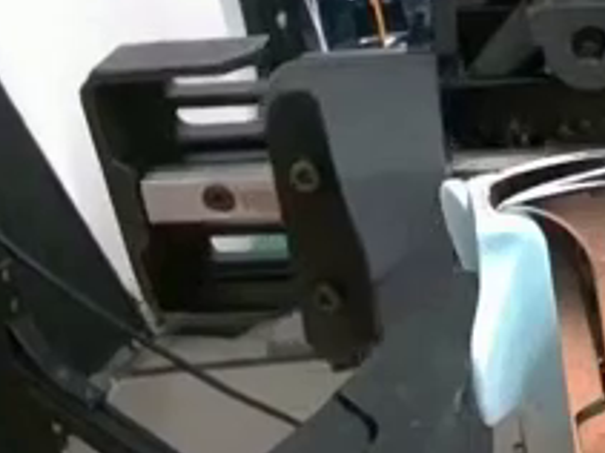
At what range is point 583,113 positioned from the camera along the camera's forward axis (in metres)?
0.17

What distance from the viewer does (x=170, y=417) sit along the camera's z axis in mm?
3197

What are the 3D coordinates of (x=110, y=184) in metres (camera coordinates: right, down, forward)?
(-0.035, -0.008, 0.186)

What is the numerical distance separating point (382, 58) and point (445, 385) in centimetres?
9.1

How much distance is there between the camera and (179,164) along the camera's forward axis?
0.624 ft

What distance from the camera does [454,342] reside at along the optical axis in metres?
0.09

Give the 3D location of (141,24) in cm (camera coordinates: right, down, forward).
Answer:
(-57.6, -75.8, 361.8)

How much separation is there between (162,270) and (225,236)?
0.054 ft

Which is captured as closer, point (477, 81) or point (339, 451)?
point (339, 451)

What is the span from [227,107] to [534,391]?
10.8 centimetres

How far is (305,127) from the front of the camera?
16.1cm

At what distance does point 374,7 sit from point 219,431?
164.7 centimetres

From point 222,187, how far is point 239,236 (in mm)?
24

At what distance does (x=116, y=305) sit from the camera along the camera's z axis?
371.7 centimetres

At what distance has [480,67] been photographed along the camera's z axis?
172 mm

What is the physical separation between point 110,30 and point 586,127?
357.6 centimetres

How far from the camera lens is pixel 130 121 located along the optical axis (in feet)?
0.60

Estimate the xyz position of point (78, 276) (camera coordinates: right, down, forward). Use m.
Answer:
(-0.767, 0.170, 3.594)

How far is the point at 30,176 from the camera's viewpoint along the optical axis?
350.4cm
